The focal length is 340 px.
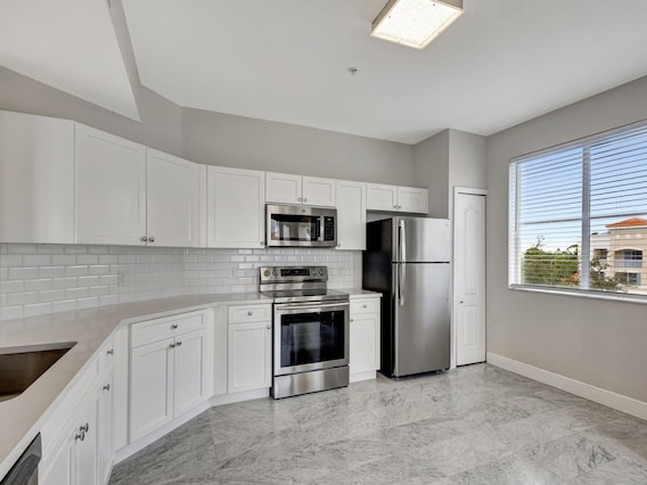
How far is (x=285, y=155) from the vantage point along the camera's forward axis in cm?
394

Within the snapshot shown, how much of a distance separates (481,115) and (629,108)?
1.21m

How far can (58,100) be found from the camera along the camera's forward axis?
2425 mm

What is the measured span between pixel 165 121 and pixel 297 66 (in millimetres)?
1454

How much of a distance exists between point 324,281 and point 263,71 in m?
2.25

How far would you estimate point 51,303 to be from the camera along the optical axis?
2.36 metres

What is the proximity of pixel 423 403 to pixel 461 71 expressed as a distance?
112 inches

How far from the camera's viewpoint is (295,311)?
10.5ft

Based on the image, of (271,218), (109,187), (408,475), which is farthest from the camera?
(271,218)

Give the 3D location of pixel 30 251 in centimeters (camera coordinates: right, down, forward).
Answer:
(-189, 5, 228)

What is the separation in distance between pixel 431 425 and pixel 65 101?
359cm

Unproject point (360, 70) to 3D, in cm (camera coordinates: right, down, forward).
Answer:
(30, -139, 274)

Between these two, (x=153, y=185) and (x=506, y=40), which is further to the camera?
(x=153, y=185)

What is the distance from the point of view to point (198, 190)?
10.6 feet

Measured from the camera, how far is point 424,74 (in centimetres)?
278

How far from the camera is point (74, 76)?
2269 mm

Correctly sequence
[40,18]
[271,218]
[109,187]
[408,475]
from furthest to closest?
[271,218] > [109,187] > [408,475] > [40,18]

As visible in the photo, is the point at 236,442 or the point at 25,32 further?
the point at 236,442

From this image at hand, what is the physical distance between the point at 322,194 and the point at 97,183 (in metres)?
2.05

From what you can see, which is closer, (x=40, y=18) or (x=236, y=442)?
(x=40, y=18)

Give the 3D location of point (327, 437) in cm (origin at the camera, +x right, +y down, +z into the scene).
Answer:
(3, 143, 251)

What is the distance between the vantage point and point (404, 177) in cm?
456

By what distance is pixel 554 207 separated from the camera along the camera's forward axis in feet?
11.3
